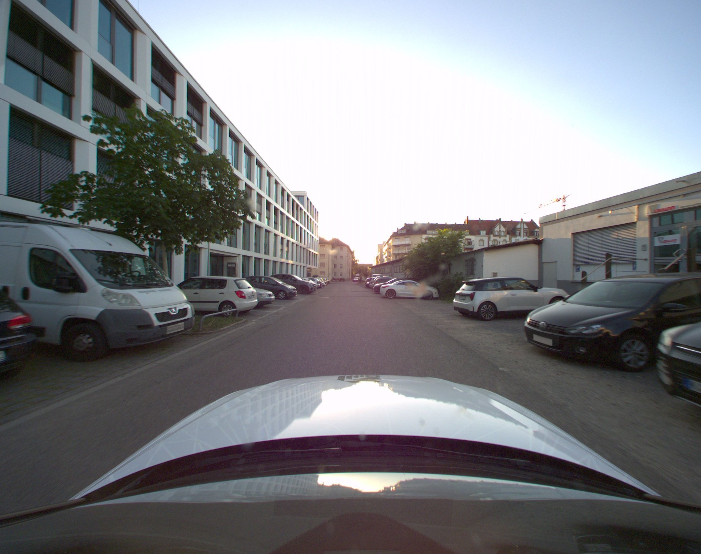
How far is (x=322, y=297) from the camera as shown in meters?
18.8

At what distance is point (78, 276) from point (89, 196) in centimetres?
249

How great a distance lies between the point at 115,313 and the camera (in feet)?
15.5

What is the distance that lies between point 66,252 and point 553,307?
933cm

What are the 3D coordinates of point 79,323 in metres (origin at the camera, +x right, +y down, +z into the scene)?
(-5.23, 0.90, 4.96)

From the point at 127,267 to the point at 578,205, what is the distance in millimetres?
18923

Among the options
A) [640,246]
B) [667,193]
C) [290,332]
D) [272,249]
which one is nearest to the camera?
[290,332]

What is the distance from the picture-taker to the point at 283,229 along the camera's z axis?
3741cm

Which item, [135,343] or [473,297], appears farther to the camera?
[473,297]

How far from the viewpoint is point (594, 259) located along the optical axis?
42.4ft

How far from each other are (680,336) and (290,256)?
4001cm

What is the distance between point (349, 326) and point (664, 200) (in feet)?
42.3

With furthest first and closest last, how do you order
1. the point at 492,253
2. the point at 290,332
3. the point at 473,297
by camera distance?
the point at 492,253
the point at 473,297
the point at 290,332

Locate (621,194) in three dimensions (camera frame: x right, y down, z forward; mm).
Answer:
(11708, -3535, 11565)

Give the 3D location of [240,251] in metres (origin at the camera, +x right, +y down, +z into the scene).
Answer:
(-10.47, -2.14, 23.98)

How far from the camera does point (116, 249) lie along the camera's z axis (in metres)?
5.67

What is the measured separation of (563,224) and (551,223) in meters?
0.85

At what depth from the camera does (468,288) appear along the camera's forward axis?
9501mm

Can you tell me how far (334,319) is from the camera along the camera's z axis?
9.31 meters

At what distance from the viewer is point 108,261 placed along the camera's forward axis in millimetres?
6328

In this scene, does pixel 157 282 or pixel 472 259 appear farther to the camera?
pixel 472 259

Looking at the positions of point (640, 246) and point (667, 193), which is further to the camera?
point (640, 246)

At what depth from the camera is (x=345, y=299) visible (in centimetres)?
1717
